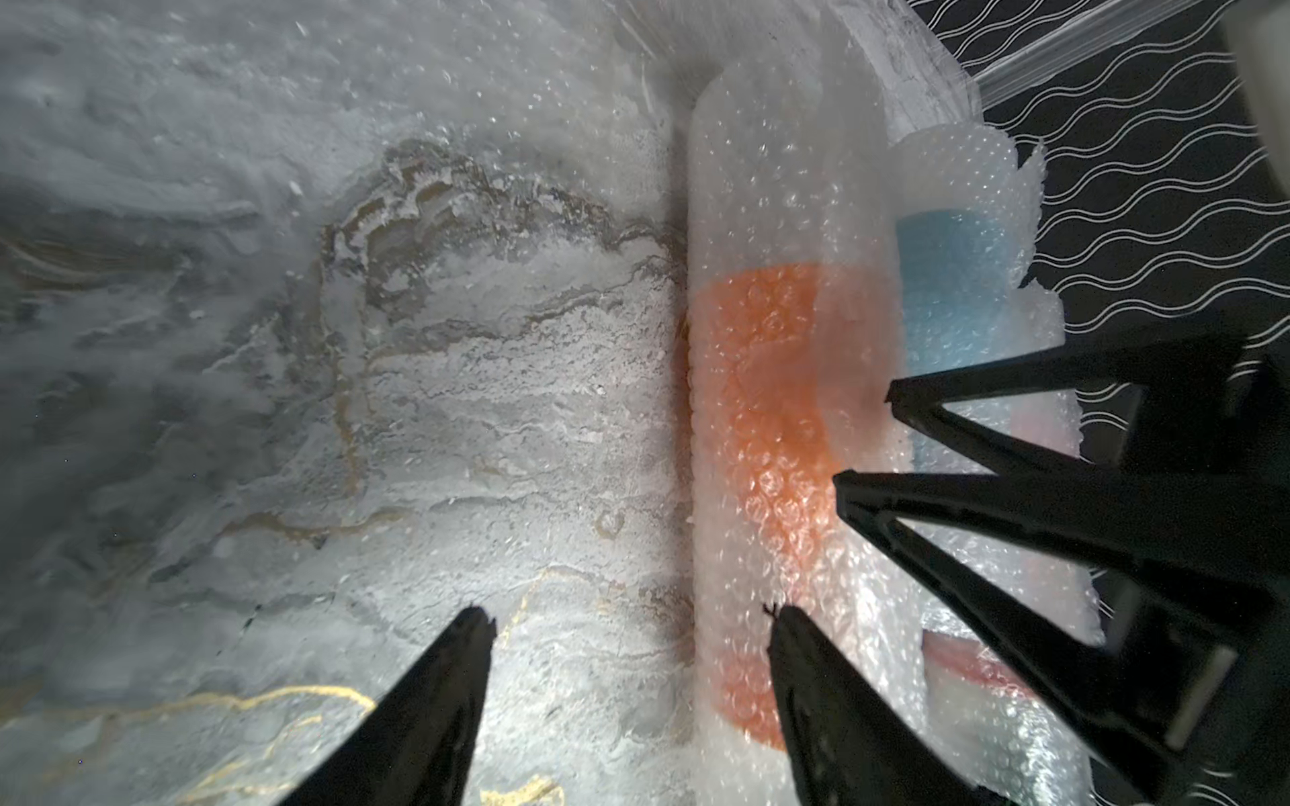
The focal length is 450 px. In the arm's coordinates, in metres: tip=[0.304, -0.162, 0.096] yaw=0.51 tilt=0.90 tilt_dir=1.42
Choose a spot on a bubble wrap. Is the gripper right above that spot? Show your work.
Bubble wrap: at (795, 289)
Going straight down, the gripper lands at: (490, 576)
Gap right in the picture: about 0.093 m
Gap up in the picture: about 0.103 m
Picture right, in the arm's axes = (cos(yaw), sin(yaw)) = (cos(0.51), sin(0.51)) = (0.873, 0.488)
Picture up, in the arm's axes = (-sin(yaw), cos(yaw)) = (-0.488, 0.873)
Move = gap right * picture right + gap up * picture up = 0.093 * (0.873, 0.488) + 0.103 * (-0.488, 0.873) = (0.031, 0.135) m
Target = tip + move = (0.304, -0.162) + (0.031, 0.135) = (0.335, -0.027) m
Distance to move = sqrt(0.031^2 + 0.135^2) = 0.139 m
Lined up (within 0.02 m)? 0.139 >= 0.02, so no
